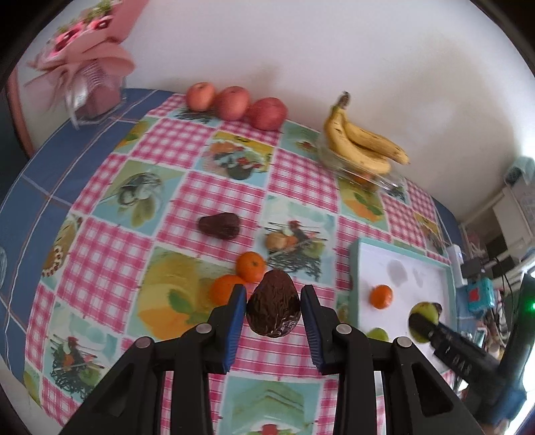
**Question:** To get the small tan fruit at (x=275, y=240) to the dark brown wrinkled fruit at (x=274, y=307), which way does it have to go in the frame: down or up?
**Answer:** down

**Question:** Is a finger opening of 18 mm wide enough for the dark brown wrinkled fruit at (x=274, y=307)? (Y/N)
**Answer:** N

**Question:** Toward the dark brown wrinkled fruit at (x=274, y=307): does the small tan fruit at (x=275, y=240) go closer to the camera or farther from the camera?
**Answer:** closer

